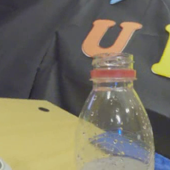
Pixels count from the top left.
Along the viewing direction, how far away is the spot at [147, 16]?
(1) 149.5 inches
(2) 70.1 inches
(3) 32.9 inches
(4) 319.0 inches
3

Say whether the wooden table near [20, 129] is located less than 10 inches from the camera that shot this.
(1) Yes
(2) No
2

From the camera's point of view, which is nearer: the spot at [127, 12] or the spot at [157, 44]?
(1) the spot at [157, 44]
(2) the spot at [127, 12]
1

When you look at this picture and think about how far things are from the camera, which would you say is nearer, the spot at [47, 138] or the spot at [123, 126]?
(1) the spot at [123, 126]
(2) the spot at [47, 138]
1

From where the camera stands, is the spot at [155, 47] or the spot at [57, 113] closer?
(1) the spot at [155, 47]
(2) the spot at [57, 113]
1

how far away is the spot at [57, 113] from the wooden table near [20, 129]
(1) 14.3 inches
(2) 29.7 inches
1

